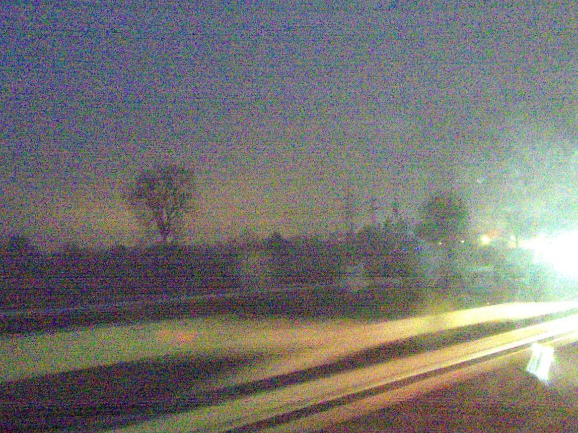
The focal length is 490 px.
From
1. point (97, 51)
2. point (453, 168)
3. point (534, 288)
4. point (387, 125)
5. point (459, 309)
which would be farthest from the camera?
point (534, 288)

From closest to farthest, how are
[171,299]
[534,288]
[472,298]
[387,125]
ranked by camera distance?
[387,125] → [171,299] → [472,298] → [534,288]

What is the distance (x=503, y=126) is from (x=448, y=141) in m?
0.27

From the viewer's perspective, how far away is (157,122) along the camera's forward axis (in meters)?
1.47

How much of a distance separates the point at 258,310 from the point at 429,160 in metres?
6.49

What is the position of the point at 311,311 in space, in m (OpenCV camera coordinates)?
(0.43, 1.71, 9.15)

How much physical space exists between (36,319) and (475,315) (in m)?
8.62

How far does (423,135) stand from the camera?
2587 millimetres

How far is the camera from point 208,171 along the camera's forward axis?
6.17ft

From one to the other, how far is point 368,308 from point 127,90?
8918 mm

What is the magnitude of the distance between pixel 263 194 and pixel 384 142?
83cm

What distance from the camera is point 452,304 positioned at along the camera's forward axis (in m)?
11.4

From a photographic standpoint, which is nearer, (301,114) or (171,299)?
(301,114)

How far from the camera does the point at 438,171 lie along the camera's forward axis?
243 cm

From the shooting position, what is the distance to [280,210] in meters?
2.45

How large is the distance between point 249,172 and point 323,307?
25.3 ft

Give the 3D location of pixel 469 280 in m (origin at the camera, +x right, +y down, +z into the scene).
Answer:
(5.11, 1.75, 13.85)

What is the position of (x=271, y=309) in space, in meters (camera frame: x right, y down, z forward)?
(-0.31, 1.62, 8.86)

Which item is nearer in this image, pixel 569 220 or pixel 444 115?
pixel 444 115

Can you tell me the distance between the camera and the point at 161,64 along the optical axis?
151 centimetres

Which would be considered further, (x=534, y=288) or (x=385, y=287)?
(x=534, y=288)

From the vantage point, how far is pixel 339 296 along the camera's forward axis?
10.2 metres

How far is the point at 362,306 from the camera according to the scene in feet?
32.9
